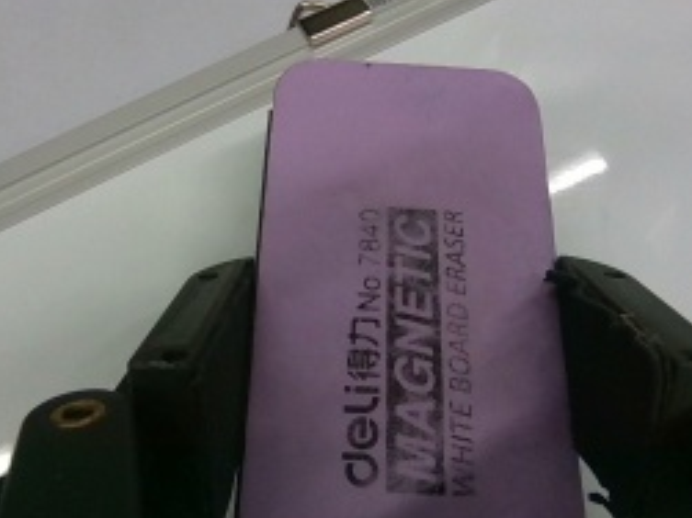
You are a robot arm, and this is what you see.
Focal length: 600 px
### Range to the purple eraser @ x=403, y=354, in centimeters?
8.3 cm

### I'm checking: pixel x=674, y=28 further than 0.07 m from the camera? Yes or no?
yes

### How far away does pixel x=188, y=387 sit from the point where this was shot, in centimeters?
6.6 cm

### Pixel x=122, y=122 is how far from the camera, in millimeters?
151 mm

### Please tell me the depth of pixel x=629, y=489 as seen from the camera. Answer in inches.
2.7 in

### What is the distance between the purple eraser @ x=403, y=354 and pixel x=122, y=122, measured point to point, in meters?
0.104 m

